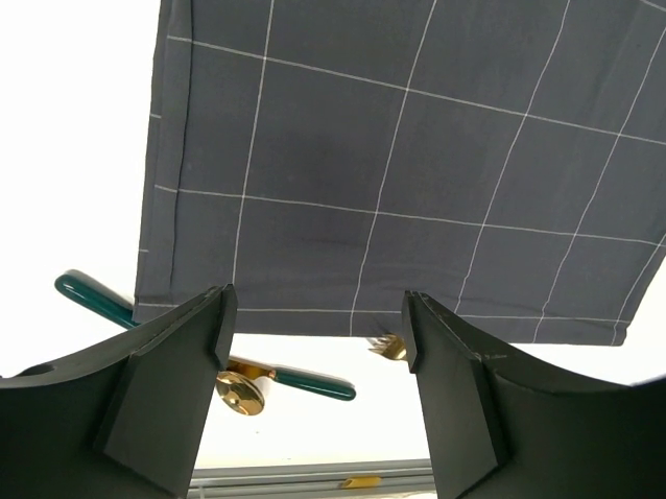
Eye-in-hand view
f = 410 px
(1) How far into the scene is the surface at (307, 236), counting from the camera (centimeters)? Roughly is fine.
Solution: around 30 centimetres
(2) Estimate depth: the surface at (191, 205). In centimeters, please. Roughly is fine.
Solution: around 27 centimetres
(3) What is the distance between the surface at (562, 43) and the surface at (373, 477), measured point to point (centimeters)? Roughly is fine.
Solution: around 44 centimetres
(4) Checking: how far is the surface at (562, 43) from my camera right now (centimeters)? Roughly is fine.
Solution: around 29 centimetres
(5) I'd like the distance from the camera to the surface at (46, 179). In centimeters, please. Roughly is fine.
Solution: around 25 centimetres
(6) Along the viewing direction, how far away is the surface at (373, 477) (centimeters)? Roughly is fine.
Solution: around 45 centimetres
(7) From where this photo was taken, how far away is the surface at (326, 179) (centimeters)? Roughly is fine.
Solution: around 29 centimetres
